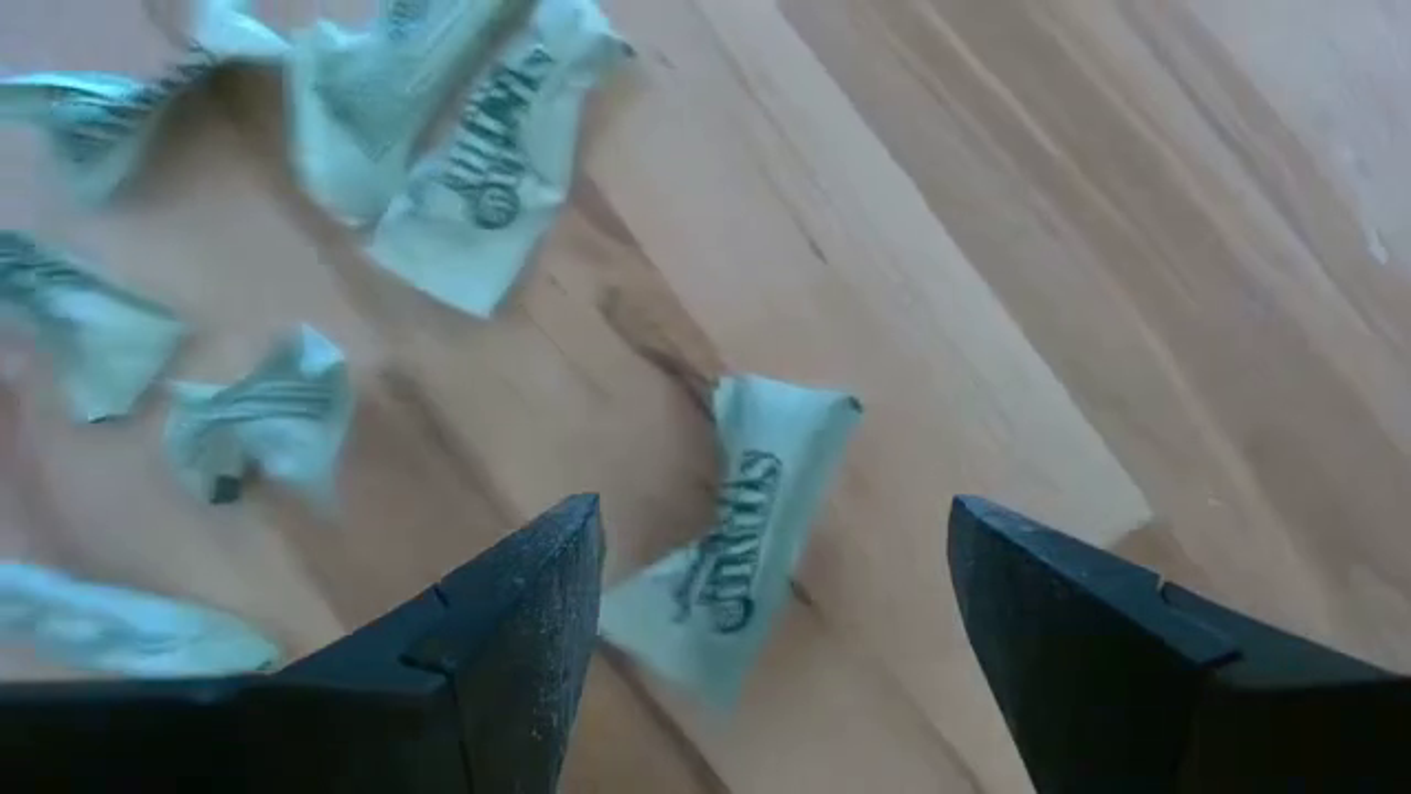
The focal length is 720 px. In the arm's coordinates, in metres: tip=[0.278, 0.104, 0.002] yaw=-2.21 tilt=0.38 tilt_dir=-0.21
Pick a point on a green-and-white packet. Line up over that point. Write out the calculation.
Green-and-white packet: at (728, 541)
Spot straight below the gripper: (792, 515)
Gap right in the picture ~ -0.010 m
Gap up in the picture ~ -0.005 m
Picture right, in the arm's axes = (cos(yaw), sin(yaw)) = (cos(-2.21), sin(-2.21)) = (-0.597, -0.803)
Picture up, in the arm's axes = (-sin(yaw), cos(yaw)) = (0.803, -0.597)
Move = gap right * picture right + gap up * picture up = -0.010 * (-0.597, -0.803) + (-0.005) * (0.803, -0.597) = (0.002, 0.011) m
New position = tip + move = (0.278, 0.104) + (0.002, 0.011) = (0.280, 0.115) m
Length of the move = sqrt(0.002**2 + 0.011**2) = 0.011 m
Already lined up (within 0.02 m)? 0.011 < 0.02, so yes
